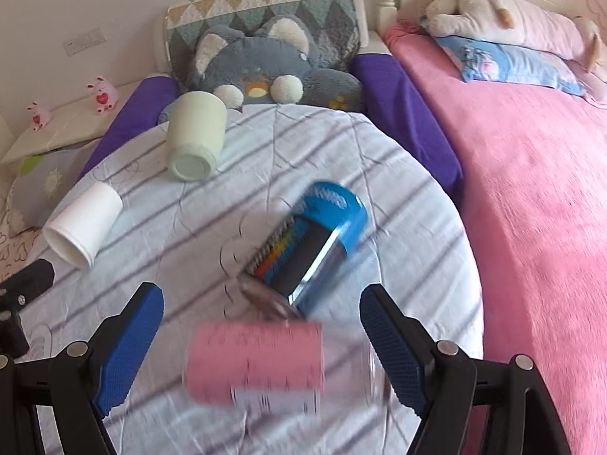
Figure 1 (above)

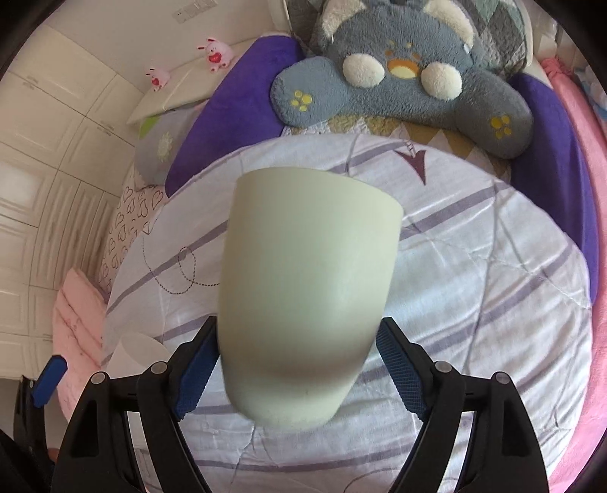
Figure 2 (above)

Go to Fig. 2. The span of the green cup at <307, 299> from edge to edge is 69 mm.
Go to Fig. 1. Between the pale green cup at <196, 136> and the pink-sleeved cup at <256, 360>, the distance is 260 mm.
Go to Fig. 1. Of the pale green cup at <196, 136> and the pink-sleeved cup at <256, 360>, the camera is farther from the pale green cup.
